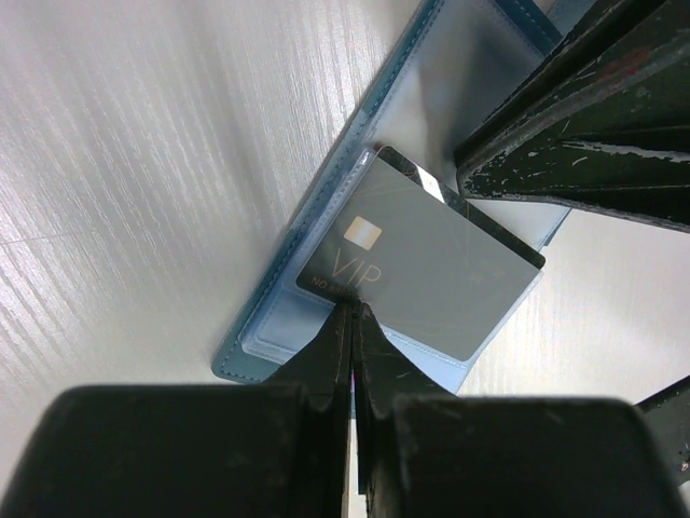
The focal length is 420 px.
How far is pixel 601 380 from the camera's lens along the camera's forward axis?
0.24 meters

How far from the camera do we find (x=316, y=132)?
127 millimetres

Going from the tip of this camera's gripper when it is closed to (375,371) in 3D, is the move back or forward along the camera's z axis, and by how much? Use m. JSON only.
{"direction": "back", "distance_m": 0.063}

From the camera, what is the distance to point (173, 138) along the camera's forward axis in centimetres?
11.4

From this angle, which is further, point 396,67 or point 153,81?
point 396,67

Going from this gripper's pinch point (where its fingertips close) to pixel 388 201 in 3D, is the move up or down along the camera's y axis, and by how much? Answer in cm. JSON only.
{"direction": "up", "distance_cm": 3.8}

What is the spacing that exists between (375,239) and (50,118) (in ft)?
0.31

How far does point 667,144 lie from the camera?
97 millimetres

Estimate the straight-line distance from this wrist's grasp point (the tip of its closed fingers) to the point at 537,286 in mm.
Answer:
94

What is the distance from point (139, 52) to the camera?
0.10 m

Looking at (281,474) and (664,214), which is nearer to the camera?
(281,474)

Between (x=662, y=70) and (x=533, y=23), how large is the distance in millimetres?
64

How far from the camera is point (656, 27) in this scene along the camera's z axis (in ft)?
0.27

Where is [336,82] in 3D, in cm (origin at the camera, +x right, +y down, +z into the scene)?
(-0.4, -5.2, 12.3)

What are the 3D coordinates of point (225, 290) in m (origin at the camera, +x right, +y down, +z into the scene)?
(-0.040, 0.010, 0.137)

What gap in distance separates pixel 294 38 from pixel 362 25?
0.067ft

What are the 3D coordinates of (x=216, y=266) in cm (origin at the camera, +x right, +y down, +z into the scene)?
(-4.2, 0.2, 13.2)

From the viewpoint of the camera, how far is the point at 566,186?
121 millimetres

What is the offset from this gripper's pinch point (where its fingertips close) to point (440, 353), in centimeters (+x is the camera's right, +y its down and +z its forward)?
(3.6, 1.9, 2.2)

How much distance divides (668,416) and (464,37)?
30.2 centimetres

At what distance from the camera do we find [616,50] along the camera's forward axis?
9.0 cm

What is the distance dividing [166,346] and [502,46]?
14.6 cm

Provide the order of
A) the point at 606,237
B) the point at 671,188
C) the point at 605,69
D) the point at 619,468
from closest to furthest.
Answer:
the point at 619,468 < the point at 605,69 < the point at 671,188 < the point at 606,237

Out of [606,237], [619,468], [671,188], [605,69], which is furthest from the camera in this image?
[606,237]

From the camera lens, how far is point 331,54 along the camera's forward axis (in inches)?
4.71

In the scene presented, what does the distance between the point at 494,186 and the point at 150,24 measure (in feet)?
0.34
